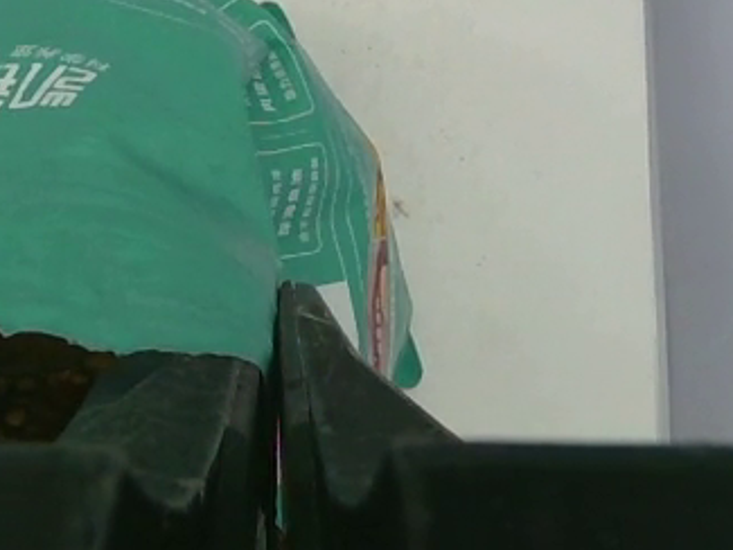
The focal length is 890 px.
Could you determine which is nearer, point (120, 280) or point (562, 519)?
point (562, 519)

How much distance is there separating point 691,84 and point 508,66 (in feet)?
0.485

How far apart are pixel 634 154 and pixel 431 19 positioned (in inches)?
6.53

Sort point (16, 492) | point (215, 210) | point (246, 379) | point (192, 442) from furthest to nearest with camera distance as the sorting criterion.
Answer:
point (215, 210) > point (246, 379) > point (192, 442) > point (16, 492)

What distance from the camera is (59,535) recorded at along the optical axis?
0.034 metres

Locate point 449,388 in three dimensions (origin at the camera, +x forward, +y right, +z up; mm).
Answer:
(525, 47, -64)

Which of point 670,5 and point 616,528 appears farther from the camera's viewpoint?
point 670,5

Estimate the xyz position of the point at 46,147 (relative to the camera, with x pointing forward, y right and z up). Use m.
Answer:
(0.127, -0.047, 0.019)

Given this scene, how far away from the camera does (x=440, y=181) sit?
0.539 m

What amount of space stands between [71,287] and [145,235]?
0.040 feet

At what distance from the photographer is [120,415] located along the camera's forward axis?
0.087 meters

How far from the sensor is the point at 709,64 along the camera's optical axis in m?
0.615

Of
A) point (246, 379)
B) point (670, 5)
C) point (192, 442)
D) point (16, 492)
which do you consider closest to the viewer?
point (16, 492)

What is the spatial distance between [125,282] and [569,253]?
1.581 feet

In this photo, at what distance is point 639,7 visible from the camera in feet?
2.030

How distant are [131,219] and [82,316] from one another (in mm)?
17

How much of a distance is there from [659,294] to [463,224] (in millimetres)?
152

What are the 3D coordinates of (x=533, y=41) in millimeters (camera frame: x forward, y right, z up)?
(579, 109, 153)

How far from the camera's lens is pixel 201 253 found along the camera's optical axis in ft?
0.398

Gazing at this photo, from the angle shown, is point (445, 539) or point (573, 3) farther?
point (573, 3)

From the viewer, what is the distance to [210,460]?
0.246 ft

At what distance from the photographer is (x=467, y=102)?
553 millimetres

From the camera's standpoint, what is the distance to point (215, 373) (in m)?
0.100
